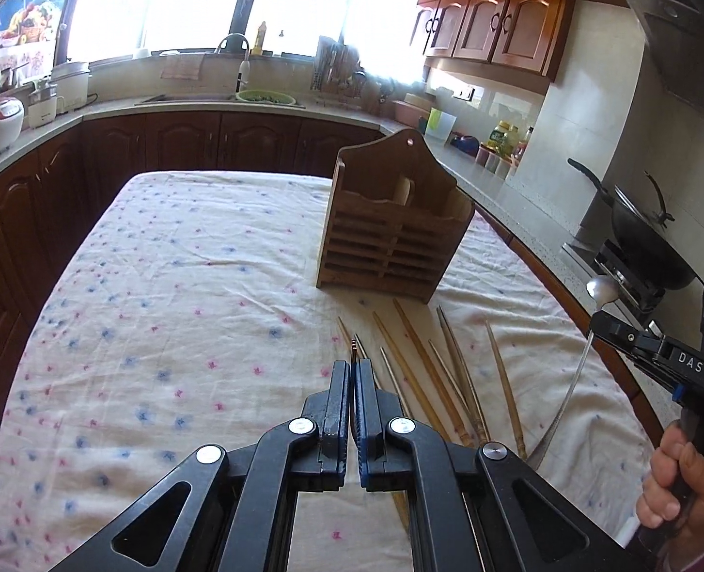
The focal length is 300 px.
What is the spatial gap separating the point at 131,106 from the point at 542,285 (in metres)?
1.60

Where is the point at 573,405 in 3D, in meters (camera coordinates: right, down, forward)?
(0.278, 0.146, 0.275)

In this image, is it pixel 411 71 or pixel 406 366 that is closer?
pixel 406 366

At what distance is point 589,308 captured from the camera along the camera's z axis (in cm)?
42.0

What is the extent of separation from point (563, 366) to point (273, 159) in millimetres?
1293

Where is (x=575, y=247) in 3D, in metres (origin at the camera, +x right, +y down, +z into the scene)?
(0.541, -0.096, 0.571)

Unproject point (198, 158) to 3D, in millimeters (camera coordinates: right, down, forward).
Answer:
(-672, -563, 1108)

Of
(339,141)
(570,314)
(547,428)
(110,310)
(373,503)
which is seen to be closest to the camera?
(373,503)

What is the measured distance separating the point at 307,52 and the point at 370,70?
1.391ft

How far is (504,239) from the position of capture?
0.64 meters

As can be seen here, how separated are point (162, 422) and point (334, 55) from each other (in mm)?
1690

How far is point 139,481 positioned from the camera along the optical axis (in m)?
0.13

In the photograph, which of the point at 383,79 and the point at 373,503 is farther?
the point at 383,79

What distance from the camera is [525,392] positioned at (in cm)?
28.0

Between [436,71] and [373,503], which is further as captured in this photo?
[436,71]

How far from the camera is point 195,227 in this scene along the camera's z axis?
36.6 cm

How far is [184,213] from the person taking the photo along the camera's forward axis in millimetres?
387

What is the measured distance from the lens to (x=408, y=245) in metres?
0.31

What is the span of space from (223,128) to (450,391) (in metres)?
1.28

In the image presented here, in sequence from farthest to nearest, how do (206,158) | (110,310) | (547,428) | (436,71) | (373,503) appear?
(436,71) > (206,158) > (547,428) > (110,310) > (373,503)

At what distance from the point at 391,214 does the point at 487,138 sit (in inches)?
54.14

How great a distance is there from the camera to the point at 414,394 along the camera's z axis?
252 millimetres

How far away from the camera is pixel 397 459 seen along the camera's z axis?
65 millimetres
